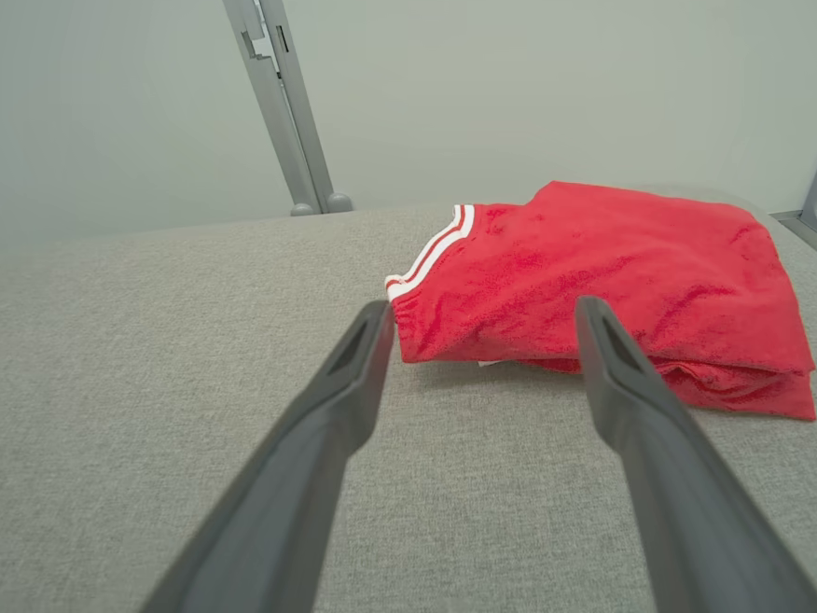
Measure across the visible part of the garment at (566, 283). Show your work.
Physical span ≈ 20.2 cm
Endpoints: (415, 261), (800, 318)
Apparent span = √((800 - 415)² + (318 - 261)²) = 389 px
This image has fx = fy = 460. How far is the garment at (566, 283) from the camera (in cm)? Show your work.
Distance = focal length · physical span / apparent span = 460 · 20.2 / 389 = 23.9 cm
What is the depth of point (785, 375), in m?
0.222
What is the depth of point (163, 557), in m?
0.200
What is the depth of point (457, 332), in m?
0.234
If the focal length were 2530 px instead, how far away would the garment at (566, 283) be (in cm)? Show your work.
Distance = focal length · physical span / apparent span = 2530 · 20.2 / 389 = 131.4 cm
